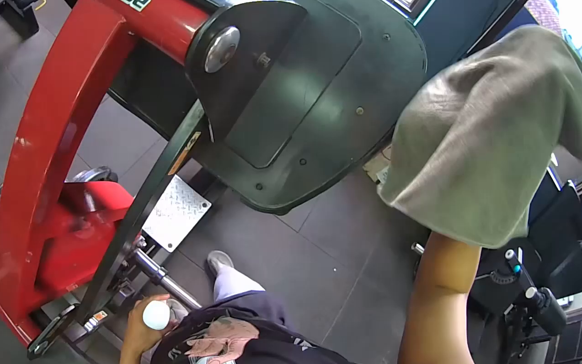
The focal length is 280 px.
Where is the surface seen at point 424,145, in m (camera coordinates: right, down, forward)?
(0.199, -0.049, 0.380)

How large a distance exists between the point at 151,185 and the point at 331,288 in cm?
148.2

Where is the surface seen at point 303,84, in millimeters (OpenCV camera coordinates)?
(26, -179, 500)

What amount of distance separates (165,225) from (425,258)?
1.106 meters

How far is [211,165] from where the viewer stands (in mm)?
588

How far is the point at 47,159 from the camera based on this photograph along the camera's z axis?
257 millimetres

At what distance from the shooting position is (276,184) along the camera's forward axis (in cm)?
57.7

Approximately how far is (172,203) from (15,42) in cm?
212.2

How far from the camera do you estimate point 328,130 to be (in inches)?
20.49

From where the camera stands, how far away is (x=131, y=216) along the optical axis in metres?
0.424

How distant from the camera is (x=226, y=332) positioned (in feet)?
1.336

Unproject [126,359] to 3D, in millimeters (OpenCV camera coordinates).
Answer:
(-275, 332, 369)

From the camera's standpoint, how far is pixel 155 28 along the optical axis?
0.230 m

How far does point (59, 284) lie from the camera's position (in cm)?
52.2

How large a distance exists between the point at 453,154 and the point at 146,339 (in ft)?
1.799

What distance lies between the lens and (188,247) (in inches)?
55.08
